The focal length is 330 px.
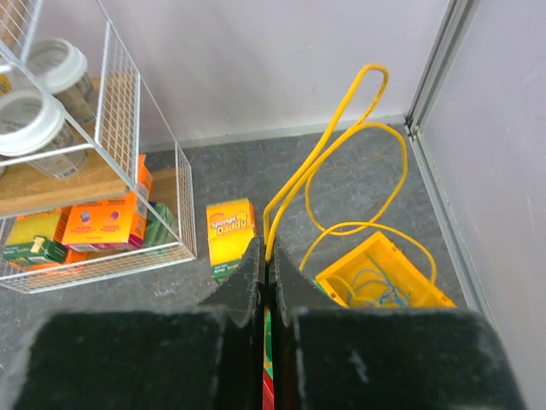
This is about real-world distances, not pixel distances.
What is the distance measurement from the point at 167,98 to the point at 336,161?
0.341 meters

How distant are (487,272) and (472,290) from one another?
37 millimetres

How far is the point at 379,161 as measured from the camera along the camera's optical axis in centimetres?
63.9

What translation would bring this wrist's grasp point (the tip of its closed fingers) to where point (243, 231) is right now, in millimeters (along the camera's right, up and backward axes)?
(-41, -21, -366)

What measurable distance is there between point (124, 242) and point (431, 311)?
0.493 meters

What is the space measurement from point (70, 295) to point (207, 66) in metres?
0.455

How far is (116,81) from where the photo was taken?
418 mm

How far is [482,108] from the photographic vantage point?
48.6 centimetres

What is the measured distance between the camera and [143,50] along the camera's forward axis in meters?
0.534

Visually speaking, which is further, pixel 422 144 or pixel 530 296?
pixel 422 144

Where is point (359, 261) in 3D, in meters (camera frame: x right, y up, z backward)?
(0.132, -0.084, -0.500)

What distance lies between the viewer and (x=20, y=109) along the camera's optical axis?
1.039 feet

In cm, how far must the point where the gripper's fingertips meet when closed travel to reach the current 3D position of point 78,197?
28.9

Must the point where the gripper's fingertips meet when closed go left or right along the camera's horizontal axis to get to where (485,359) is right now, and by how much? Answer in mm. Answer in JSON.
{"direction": "right", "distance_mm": 22}

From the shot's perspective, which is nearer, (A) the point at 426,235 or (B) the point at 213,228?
(B) the point at 213,228

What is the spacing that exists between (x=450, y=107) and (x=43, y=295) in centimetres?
77.1

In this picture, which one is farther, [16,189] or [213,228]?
[213,228]

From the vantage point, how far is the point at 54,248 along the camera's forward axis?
0.501m

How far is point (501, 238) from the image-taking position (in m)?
0.471

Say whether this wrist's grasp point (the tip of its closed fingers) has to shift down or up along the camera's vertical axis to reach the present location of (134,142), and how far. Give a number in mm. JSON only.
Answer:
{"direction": "up", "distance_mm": 93}

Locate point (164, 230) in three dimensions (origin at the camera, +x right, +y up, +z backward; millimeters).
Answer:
(-171, -39, -531)

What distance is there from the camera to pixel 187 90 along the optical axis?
0.612 meters

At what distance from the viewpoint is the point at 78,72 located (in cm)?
34.7

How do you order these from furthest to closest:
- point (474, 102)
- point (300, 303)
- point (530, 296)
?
point (474, 102) → point (530, 296) → point (300, 303)

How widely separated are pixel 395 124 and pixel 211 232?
17.39 inches

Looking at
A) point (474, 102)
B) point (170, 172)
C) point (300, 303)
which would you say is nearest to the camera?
point (300, 303)

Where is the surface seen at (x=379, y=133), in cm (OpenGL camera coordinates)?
(21.8, 14.5, -67.2)
